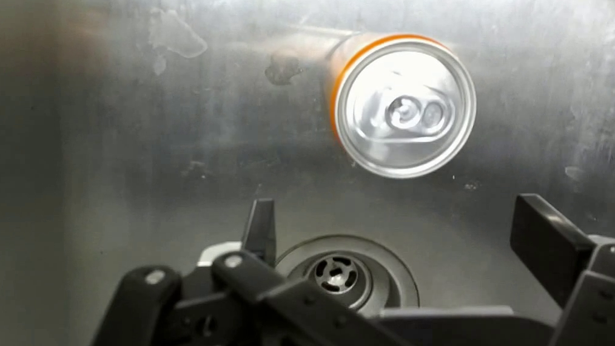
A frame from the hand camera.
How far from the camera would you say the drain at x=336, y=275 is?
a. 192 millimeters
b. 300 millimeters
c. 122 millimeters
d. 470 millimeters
b. 300 millimeters
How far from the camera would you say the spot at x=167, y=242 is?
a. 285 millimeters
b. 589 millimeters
a. 285 millimeters
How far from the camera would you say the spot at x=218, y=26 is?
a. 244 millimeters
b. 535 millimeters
a. 244 millimeters
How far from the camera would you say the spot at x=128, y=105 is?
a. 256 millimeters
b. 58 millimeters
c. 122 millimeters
a. 256 millimeters
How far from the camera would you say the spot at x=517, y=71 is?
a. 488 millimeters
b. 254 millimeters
b. 254 millimeters
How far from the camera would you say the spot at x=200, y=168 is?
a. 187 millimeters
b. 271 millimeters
b. 271 millimeters
